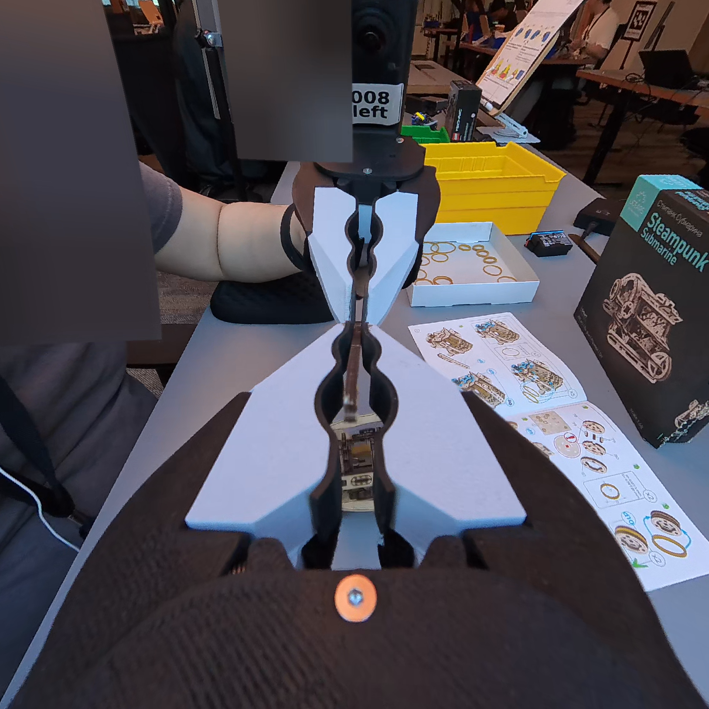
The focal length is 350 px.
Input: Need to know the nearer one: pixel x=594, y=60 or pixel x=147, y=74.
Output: pixel x=147, y=74
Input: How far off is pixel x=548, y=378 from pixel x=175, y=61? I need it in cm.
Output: 135.3 centimetres
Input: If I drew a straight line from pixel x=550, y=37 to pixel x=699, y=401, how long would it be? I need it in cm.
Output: 114.2 centimetres
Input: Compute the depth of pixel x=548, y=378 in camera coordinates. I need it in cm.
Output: 36.3 centimetres
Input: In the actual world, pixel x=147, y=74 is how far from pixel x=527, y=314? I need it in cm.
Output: 133.5 centimetres
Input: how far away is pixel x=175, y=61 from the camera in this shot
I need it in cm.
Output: 105.8 centimetres
